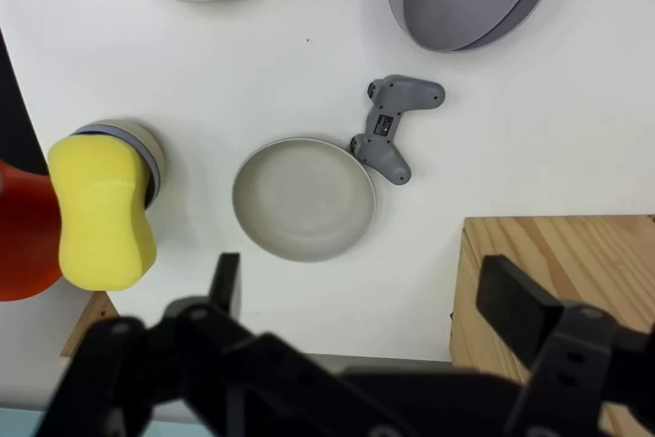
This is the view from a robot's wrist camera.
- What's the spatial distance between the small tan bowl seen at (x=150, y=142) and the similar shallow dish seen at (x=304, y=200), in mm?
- 260 mm
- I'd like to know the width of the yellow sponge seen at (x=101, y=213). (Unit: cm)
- 11.6 cm
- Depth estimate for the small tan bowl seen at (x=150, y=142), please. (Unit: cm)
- 67.3 cm
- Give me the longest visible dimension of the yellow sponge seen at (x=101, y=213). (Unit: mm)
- 226 mm
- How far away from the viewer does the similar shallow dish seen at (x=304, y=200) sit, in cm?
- 73.9 cm
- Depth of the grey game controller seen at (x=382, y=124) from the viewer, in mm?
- 629 mm
